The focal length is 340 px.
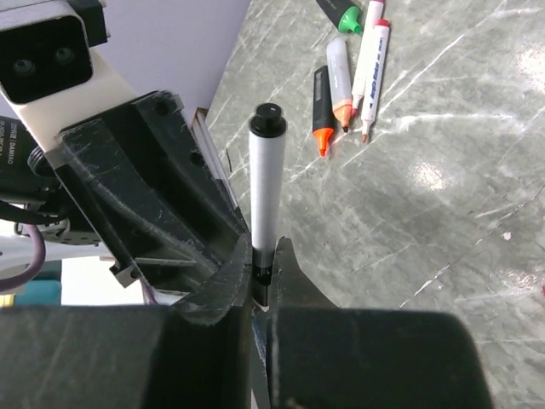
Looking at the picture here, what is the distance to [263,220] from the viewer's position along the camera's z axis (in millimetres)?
105

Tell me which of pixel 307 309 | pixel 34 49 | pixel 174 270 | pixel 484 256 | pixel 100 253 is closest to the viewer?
pixel 307 309

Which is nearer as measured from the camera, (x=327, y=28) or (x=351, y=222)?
(x=351, y=222)

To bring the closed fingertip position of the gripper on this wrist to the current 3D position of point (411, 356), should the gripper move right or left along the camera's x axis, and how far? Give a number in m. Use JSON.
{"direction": "right", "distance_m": 0.018}

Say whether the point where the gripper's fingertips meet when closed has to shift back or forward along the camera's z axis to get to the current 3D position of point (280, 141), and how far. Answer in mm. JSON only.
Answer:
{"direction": "back", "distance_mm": 70}

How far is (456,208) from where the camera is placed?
0.248 meters

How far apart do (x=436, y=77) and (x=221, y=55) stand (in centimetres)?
45.1

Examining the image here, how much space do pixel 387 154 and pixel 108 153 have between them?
230 millimetres

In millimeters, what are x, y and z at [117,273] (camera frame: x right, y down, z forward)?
(-97, 42, 200)

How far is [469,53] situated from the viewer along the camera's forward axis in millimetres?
247

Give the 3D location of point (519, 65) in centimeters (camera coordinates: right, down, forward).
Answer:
(16.0, -9.1, 22.0)

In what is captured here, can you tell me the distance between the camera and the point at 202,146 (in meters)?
0.650

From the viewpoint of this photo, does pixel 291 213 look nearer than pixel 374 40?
No

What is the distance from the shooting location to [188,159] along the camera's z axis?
18.1 cm

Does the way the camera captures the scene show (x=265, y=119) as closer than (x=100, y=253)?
Yes

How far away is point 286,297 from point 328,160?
0.297 meters

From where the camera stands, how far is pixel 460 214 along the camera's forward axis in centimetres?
24.5

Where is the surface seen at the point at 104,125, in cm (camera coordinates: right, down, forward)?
(-8.6, -3.8, 16.3)

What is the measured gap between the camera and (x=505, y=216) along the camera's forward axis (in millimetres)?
221

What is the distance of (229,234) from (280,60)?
358 millimetres

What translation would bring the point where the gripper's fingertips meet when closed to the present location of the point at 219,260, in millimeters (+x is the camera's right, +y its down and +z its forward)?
(-23, 9, 10)

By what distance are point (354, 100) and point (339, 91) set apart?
0.020m

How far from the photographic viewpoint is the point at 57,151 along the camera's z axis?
16.9cm

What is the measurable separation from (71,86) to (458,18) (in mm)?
273

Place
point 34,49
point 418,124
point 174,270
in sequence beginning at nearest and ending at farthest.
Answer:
point 34,49, point 174,270, point 418,124

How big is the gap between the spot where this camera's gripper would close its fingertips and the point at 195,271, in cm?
4.6

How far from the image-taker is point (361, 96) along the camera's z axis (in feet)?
1.069
